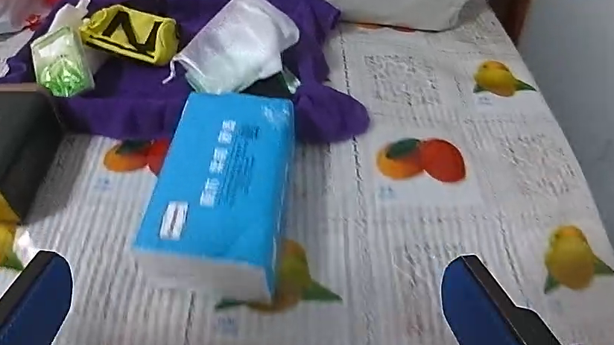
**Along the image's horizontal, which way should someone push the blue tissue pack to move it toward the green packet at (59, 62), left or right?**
left

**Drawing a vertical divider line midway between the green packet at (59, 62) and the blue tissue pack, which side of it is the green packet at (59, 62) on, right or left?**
left

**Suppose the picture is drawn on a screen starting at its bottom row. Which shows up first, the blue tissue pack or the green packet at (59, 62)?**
the blue tissue pack

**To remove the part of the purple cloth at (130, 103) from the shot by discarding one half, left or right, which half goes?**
left

